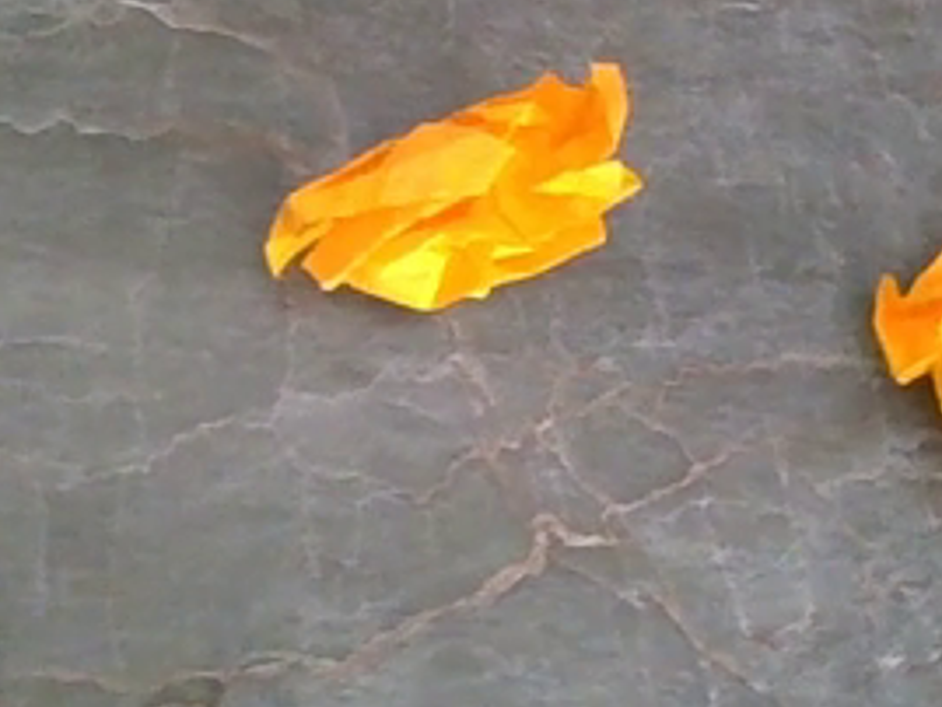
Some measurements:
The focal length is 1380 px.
Q: Please estimate the real-world length of the paper scraps seen at (x=453, y=190), taking its longest visible dimension. Use cm.
A: Somewhere around 5.1 cm.
Q: Is the width of the paper scraps seen at (x=453, y=190) above 7 cm? Yes or no?
A: no
Q: Give me the range from the camera to the paper scraps seen at (x=453, y=190). Use cm.
A: 20.1 cm.
